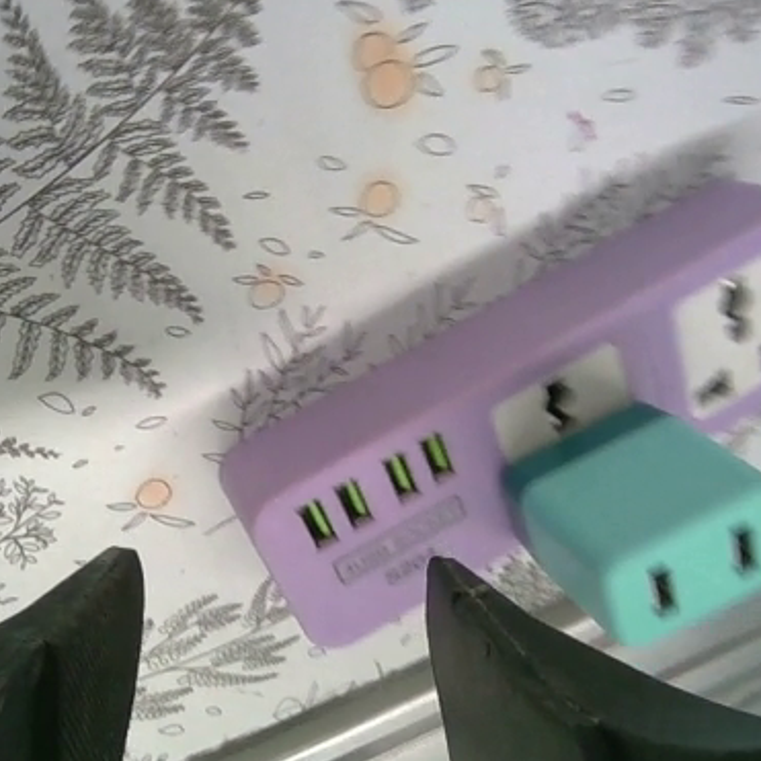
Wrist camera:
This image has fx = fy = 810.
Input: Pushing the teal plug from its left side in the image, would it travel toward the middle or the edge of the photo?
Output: The edge.
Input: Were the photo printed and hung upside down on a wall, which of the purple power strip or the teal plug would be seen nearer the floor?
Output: The purple power strip.
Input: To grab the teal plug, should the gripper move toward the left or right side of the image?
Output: Right.
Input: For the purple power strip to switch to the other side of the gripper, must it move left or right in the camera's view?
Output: Left.
